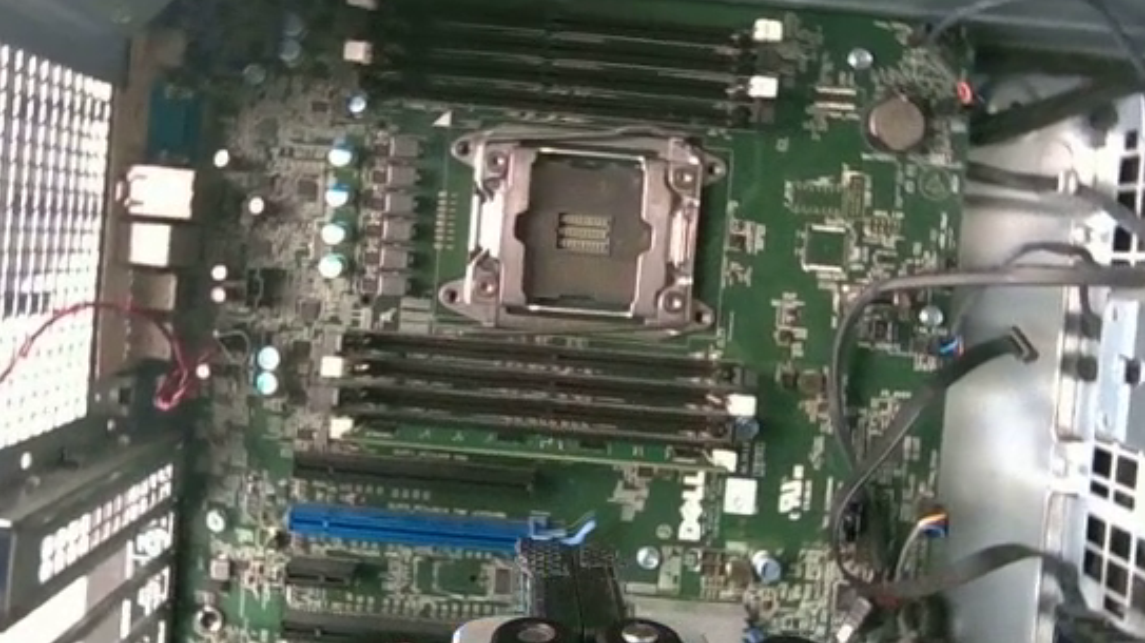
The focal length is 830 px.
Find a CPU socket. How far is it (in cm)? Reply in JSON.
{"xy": [585, 220], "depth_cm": 31.3}
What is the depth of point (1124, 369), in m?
0.239
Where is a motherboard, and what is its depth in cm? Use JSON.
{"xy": [542, 241], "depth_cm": 31.3}
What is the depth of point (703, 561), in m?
0.315
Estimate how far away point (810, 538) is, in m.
0.314
